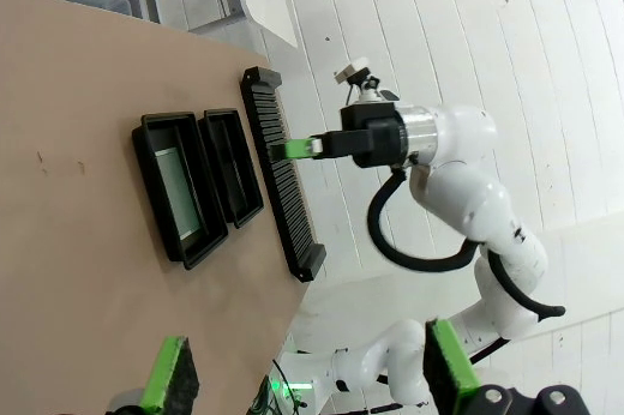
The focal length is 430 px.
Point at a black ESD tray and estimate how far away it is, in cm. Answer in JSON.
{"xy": [172, 157], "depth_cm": 55.6}
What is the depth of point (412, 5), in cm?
190.5
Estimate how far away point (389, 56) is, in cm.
197.6
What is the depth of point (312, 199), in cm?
211.8
